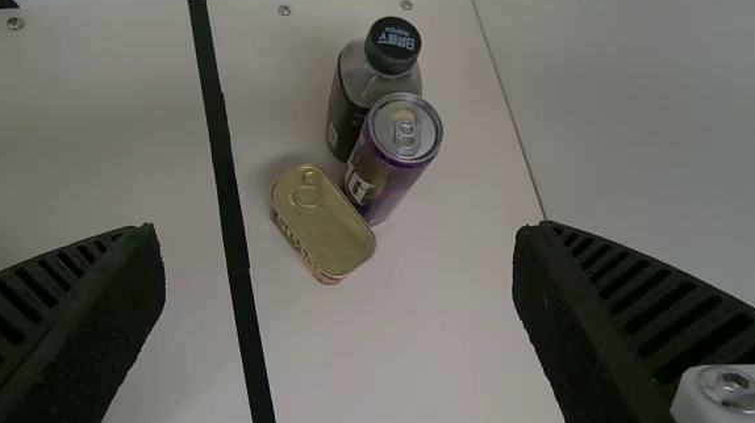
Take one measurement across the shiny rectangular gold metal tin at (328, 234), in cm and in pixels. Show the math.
Real span: about 10.2 cm
Edges: (282, 173), (354, 269)
Span in the image = sqrt((354 - 282)^2 + (269 - 173)^2) = 120 px
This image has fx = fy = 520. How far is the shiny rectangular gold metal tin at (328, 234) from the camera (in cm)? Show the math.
Distance = focal length * real span / span in the image = 520 * 10.2 / 120 = 44.2 cm
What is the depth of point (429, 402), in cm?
45.1
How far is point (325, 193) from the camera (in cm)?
44.5
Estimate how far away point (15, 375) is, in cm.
6.7
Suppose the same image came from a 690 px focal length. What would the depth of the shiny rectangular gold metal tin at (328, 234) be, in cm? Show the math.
Distance = focal length * real span / span in the image = 690 * 10.2 / 120 = 58.6 cm
